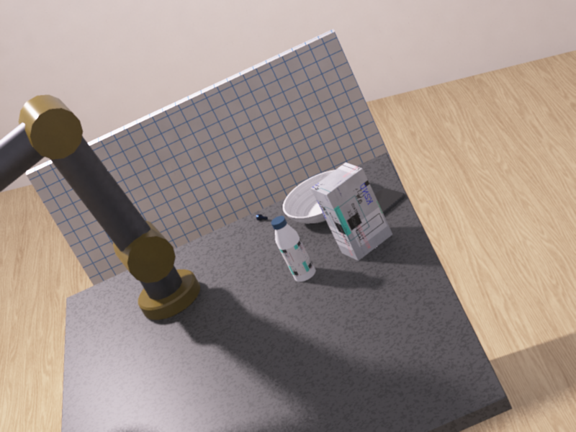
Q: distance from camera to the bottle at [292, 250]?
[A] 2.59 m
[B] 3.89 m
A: [A]
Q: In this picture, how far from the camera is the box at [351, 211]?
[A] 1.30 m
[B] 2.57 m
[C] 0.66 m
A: [B]
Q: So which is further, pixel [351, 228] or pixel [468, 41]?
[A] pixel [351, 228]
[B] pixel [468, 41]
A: [B]
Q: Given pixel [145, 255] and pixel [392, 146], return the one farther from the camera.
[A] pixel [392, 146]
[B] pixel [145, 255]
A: [A]
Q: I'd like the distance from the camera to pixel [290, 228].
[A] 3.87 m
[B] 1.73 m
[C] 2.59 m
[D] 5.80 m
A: [C]
